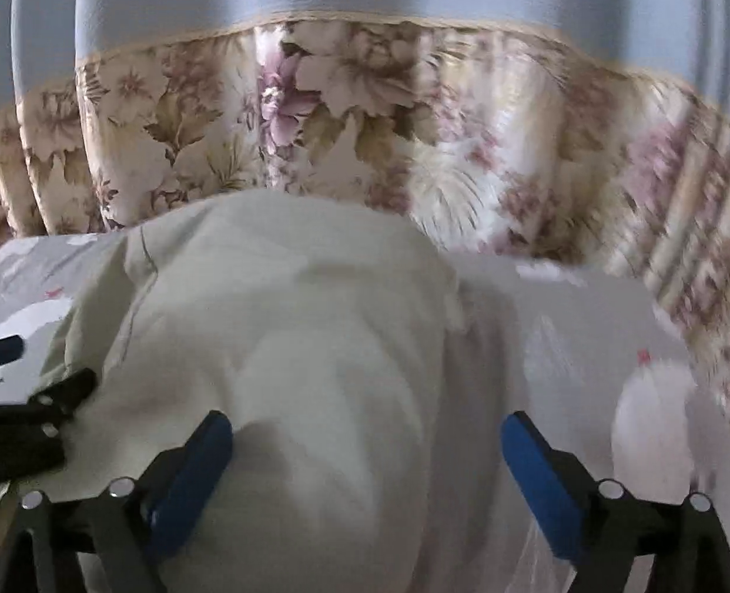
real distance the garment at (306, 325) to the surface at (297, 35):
326 mm
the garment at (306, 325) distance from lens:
138 mm
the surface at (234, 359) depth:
133 mm
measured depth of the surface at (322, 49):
313 mm
